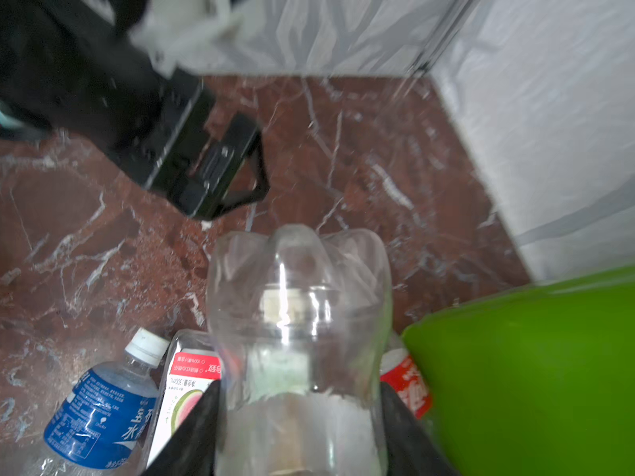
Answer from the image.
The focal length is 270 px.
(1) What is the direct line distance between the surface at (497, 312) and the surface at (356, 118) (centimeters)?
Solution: A string stretched from the surface at (497, 312) to the surface at (356, 118) would measure 34.7 cm.
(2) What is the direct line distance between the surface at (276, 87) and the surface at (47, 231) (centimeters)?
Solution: A string stretched from the surface at (276, 87) to the surface at (47, 231) would measure 35.2 cm.
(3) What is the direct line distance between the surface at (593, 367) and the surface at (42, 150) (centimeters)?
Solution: A string stretched from the surface at (593, 367) to the surface at (42, 150) would measure 51.5 cm.
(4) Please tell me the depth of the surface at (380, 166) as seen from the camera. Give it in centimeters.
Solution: Measured from the camera, the surface at (380, 166) is 43.7 cm away.
